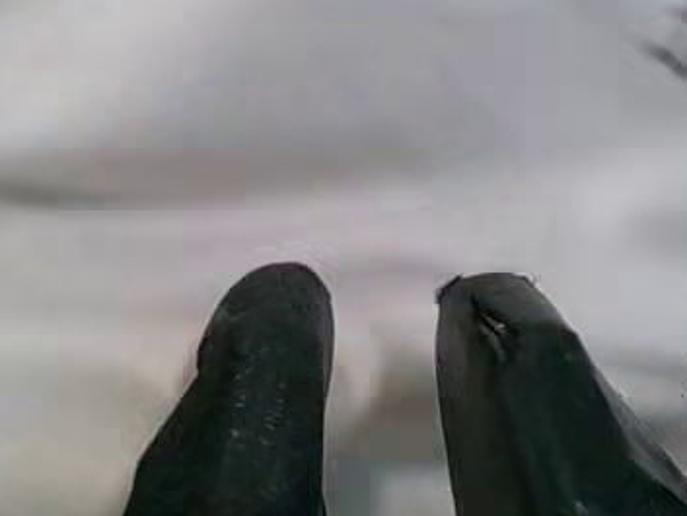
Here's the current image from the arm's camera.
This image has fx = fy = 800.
Operator: From where this photo was taken, how far away is the surface at column 310, row 368? [centimetres] Tell me briefly.
Robot: Around 7.5 cm.
Operator: Looking at this photo, would you say the surface at column 602, row 22 is nearer to the camera than the surface at column 41, row 345?
Robot: no
Operator: What is the true 3D distance from the surface at column 362, row 380 to the surface at column 614, row 90? [centimetres] Tell me briefly.
Robot: Straight line: 8.0 cm.
Operator: The surface at column 283, row 458 closer than the surface at column 224, row 57?
Robot: yes
